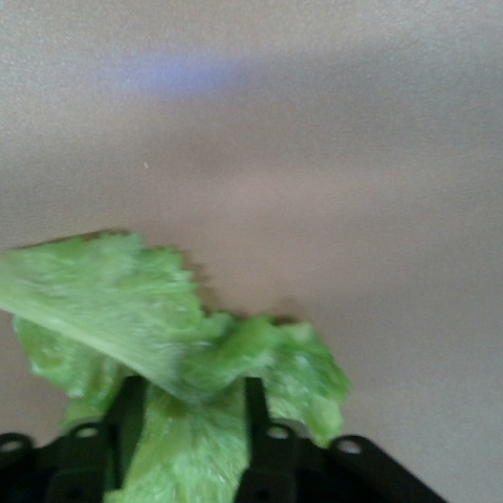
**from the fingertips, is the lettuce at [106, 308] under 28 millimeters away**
no

